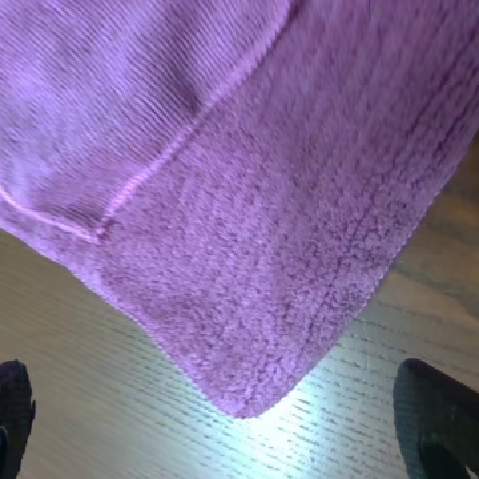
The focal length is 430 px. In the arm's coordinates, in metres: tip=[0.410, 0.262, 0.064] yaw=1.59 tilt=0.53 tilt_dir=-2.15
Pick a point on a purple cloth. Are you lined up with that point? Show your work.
Purple cloth: pixel (208, 145)
Going straight down, the gripper lands at: (294, 307)
Error right in the image ≈ -0.036 m
Error up in the image ≈ 0.060 m
Image right, in the arm's axes = (cos(yaw), sin(yaw)) = (cos(1.59), sin(1.59)) = (-0.019, 1.000)
Image up, in the arm's axes = (-sin(yaw), cos(yaw)) = (-1.000, -0.019)
Move = error right × image right + error up × image up = -0.036 × (-0.019, 1.000) + 0.060 × (-1.000, -0.019) = (-0.059, -0.037) m
Target = tip + move = (0.410, 0.262) + (-0.059, -0.037) = (0.351, 0.225) m
Distance to move = √((-0.059)² + (-0.037)²) = 0.070 m
Lined up (within 0.02 m)? 0.070 ≥ 0.02, so no
